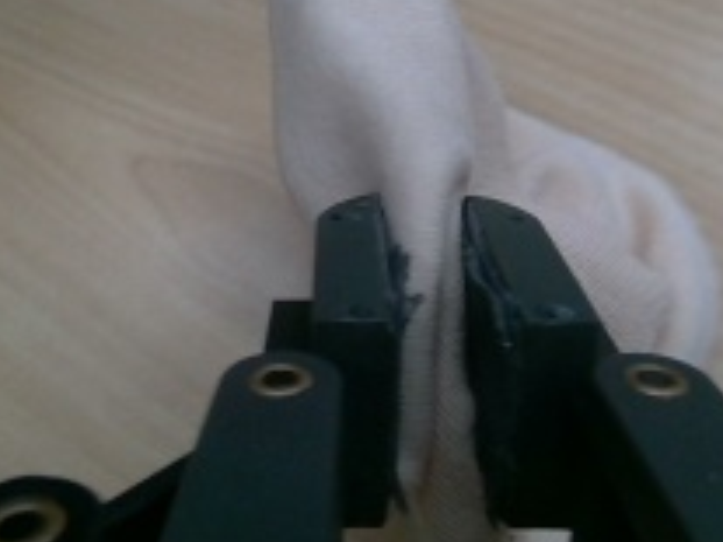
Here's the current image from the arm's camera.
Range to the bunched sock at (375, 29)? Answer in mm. 106 mm.
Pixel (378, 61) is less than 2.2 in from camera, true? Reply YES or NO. NO.
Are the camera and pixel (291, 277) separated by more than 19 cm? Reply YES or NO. NO.
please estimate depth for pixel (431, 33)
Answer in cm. 10.8 cm.
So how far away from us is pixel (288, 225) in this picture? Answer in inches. 6.1 in.
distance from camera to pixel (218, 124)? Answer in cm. 16.9 cm.
